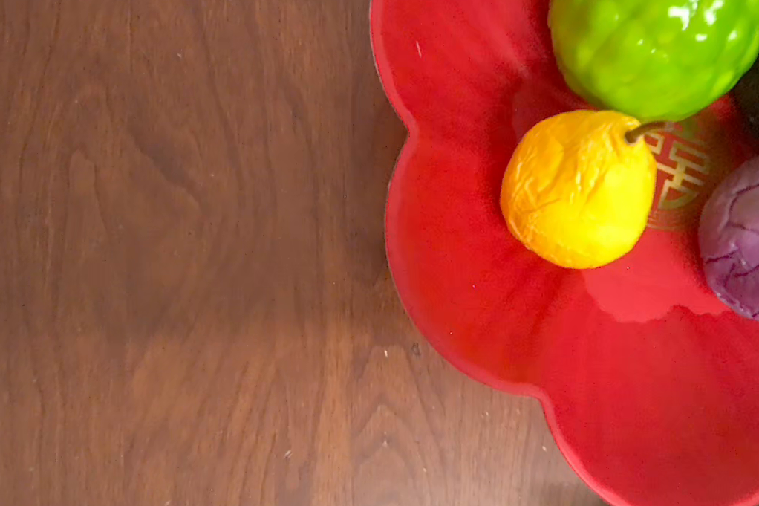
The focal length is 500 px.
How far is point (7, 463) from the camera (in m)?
0.18
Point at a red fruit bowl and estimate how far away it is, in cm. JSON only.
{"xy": [699, 407], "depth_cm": 18.0}
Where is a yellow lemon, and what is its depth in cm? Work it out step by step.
Position in the image: (580, 177)
Endpoints: (503, 178), (652, 197)
Span in the image = √((652 - 503)² + (197 - 178)²) = 150 px
True span ≈ 4.9 cm
Distance from the camera = focal length × true span / span in the image = 500 × 4.9 / 150 = 16.3 cm
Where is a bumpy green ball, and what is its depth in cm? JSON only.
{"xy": [664, 4], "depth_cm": 15.9}
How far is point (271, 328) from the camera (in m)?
0.19
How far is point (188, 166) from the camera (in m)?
0.19
